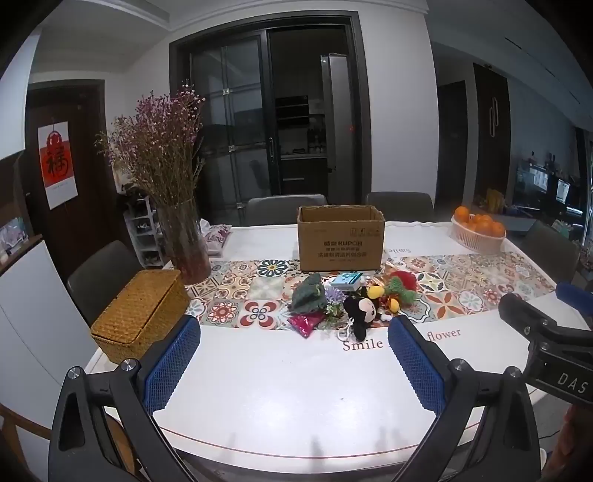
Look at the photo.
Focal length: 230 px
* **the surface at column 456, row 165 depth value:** 97.9 inches
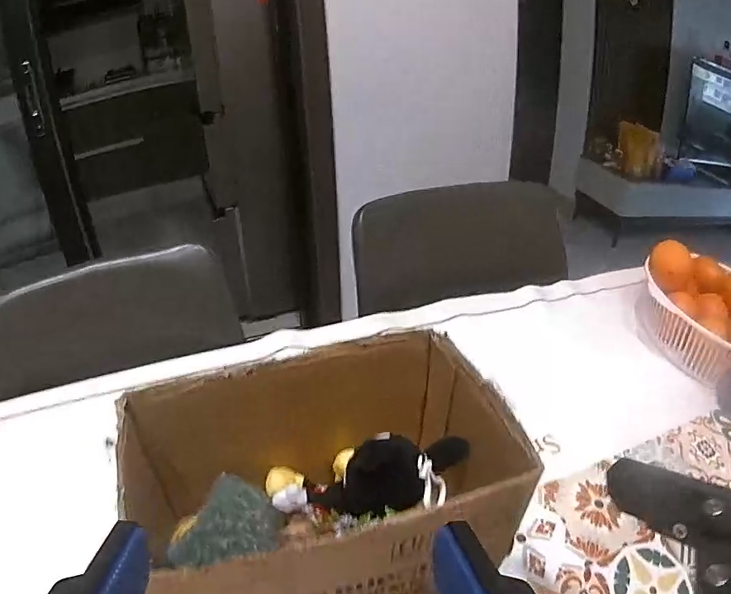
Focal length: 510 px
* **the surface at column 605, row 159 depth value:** 97.5 inches
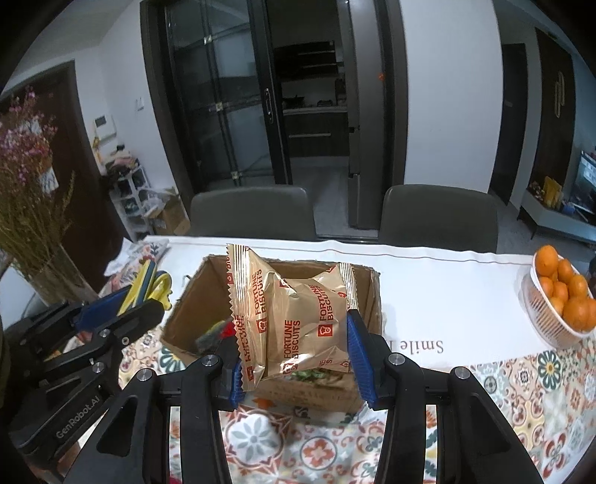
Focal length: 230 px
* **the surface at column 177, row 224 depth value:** 63.2 inches
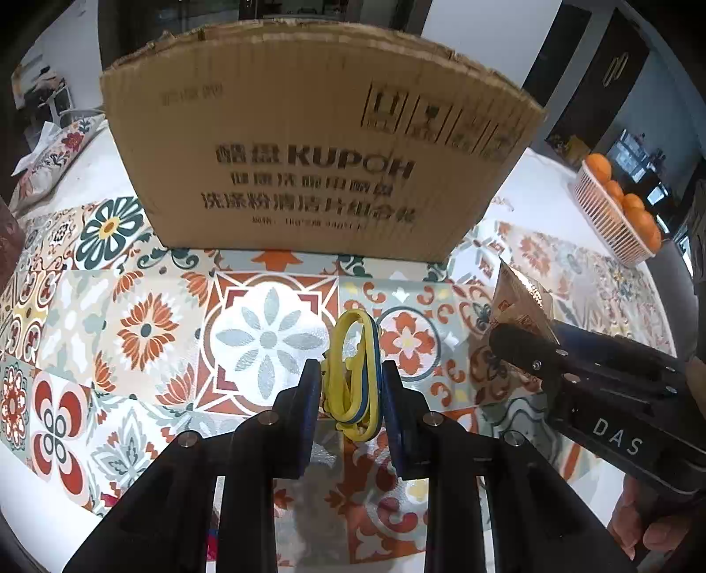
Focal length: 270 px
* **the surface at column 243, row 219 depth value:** 6.3 inches
